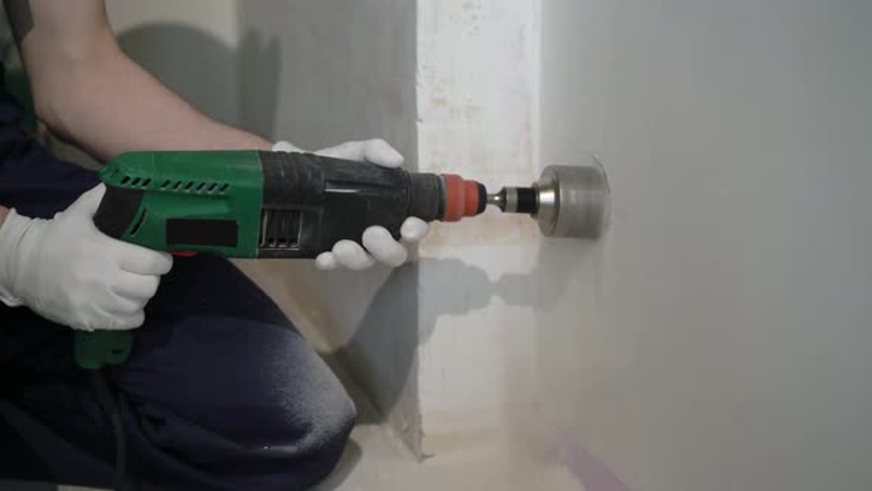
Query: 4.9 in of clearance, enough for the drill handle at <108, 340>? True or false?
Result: True
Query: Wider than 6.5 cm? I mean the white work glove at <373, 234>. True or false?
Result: True
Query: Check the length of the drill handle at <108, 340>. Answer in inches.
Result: Approx. 6.9 in
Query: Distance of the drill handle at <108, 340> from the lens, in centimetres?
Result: Approx. 92.6 cm
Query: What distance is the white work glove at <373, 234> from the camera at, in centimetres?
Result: Approx. 84.9 cm
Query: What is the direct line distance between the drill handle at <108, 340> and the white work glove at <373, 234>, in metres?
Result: Approx. 0.294 m
